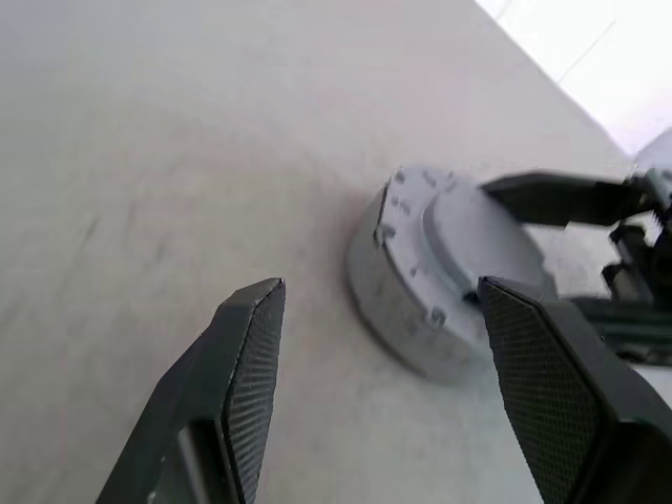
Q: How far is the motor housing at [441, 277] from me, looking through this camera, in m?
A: Around 0.15 metres
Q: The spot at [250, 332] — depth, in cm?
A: Around 7 centimetres
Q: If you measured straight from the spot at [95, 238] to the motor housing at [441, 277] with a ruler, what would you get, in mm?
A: Around 118 millimetres
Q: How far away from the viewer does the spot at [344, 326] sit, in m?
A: Around 0.16 metres
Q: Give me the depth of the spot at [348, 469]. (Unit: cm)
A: Around 13 centimetres
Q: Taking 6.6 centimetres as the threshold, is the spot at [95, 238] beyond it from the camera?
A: Yes
